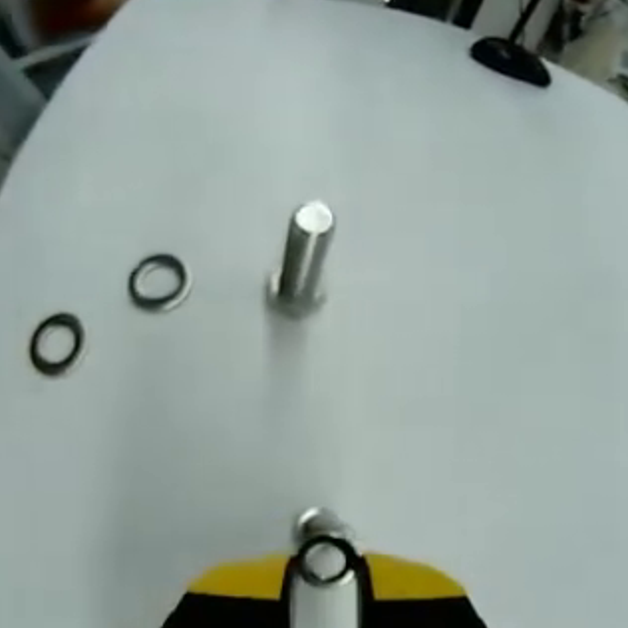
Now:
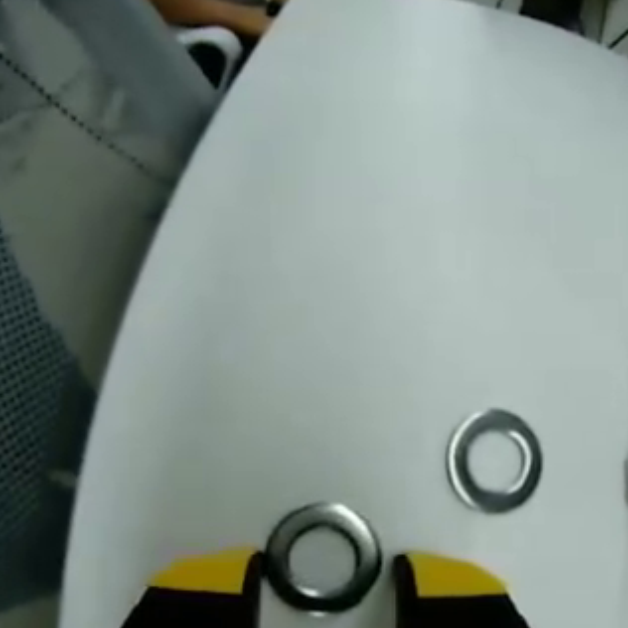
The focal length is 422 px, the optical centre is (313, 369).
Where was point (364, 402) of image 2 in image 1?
[86, 256]
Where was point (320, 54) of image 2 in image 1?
[115, 60]
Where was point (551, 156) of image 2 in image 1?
[258, 99]
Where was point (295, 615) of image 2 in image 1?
[42, 374]
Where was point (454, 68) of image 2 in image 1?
[208, 52]
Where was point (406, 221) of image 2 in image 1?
[130, 160]
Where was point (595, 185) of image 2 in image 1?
[290, 111]
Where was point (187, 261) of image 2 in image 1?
[10, 204]
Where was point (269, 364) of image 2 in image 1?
[42, 247]
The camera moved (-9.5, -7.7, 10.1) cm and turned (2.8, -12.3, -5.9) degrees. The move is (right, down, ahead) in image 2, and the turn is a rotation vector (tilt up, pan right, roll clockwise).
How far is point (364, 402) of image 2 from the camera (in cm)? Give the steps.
Same point in image 1: (86, 256)
Lens distortion: too large to triangulate
Depth ≈ 14.1 cm
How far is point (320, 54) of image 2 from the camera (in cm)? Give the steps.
Same point in image 1: (115, 60)
Lens distortion: too large to triangulate
Depth ≈ 22.3 cm
